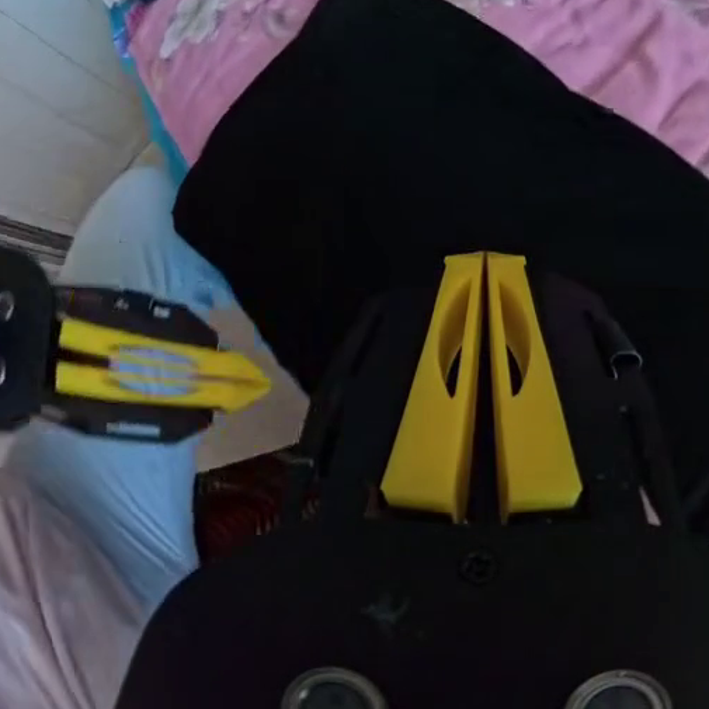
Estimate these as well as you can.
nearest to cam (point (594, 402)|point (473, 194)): point (594, 402)
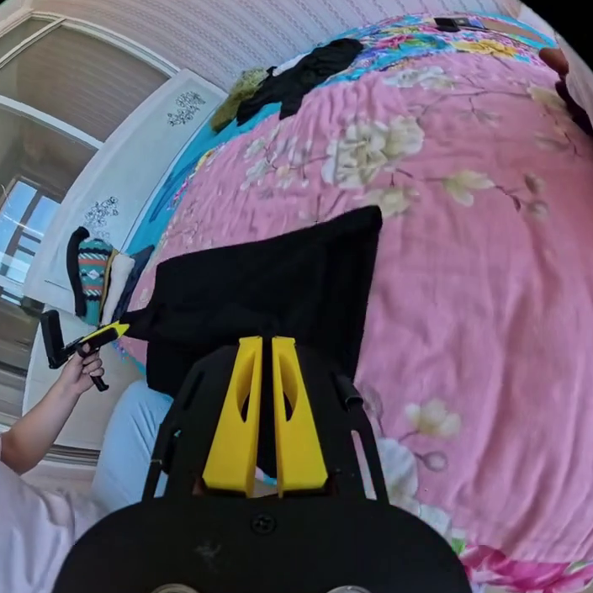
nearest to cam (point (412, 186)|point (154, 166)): point (412, 186)
